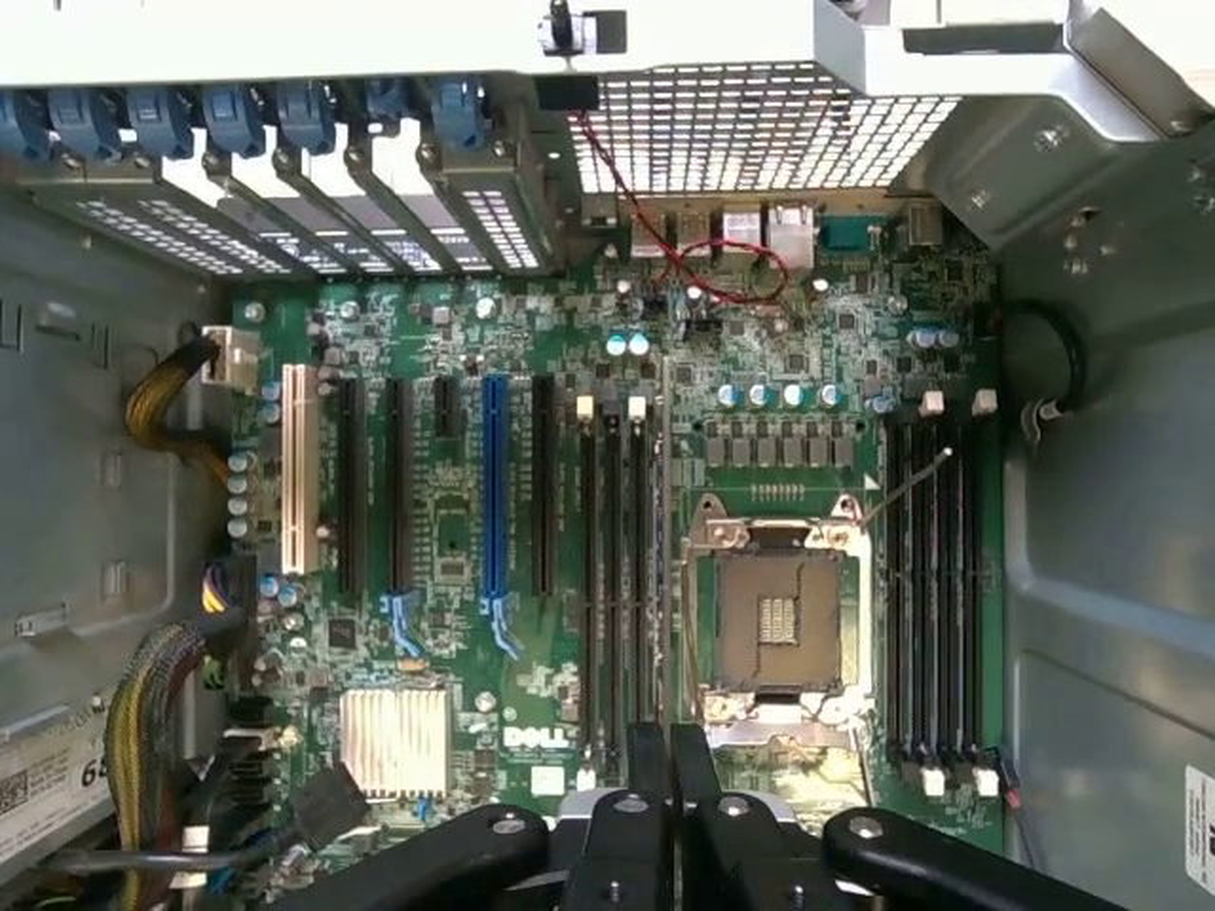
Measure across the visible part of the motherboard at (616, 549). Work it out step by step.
True span: about 31.0 cm
Endpoints: (258, 570), (999, 528)
Span in the image = sqrt((999 - 258)^2 + (570 - 528)^2) = 742 px
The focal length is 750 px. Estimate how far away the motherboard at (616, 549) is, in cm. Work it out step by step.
Distance = focal length * true span / span in the image = 750 * 31.0 / 742 = 31.3 cm
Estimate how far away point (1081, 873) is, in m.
0.253
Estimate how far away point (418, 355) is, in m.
0.318
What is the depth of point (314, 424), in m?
0.311
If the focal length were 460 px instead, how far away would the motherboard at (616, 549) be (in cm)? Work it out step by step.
Distance = focal length * true span / span in the image = 460 * 31.0 / 742 = 19.2 cm
